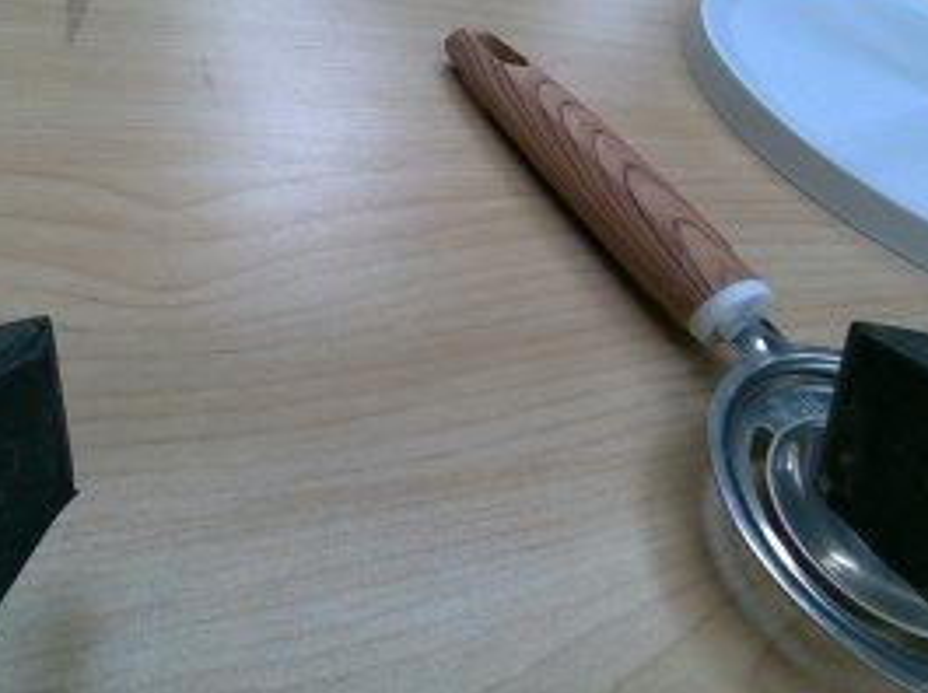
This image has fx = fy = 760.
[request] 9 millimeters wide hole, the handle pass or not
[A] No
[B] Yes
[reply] A
